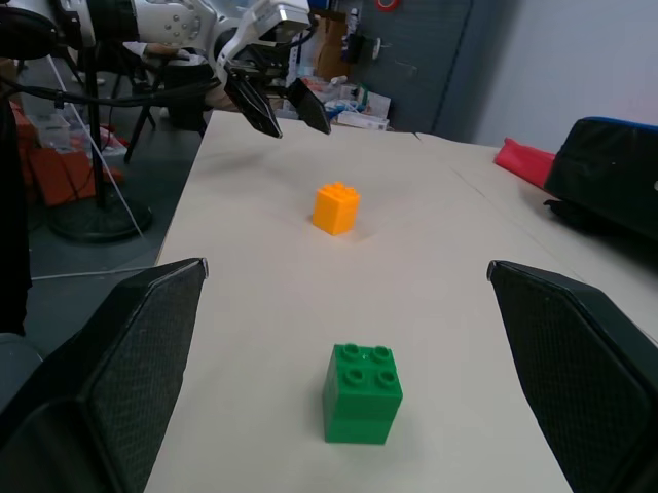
What is the distance between the camera and the point at (184, 42)? Tell me briefly. -> About 402 millimeters from the camera.
What is the distance between the camera and the point at (275, 415)? Tell me briefly. -> About 208 millimeters from the camera.
What is the distance between the camera and the point at (236, 183)? Tell me briefly. -> About 440 millimeters from the camera.
What is the distance between the camera and the point at (215, 131)? Tell me briefly. -> About 572 millimeters from the camera.
What is the distance between the camera and the point at (414, 466)? Tell me briefly. -> About 197 millimeters from the camera.
